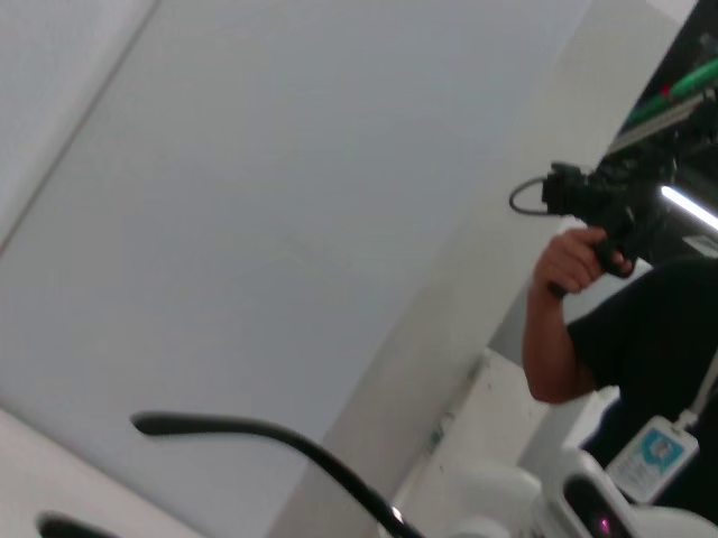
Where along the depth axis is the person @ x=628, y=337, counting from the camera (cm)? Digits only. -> 90
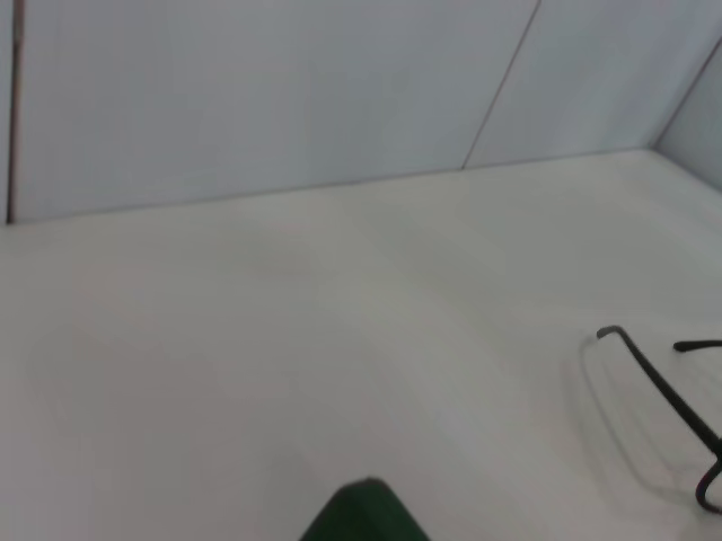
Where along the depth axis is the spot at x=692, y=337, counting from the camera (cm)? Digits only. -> 53
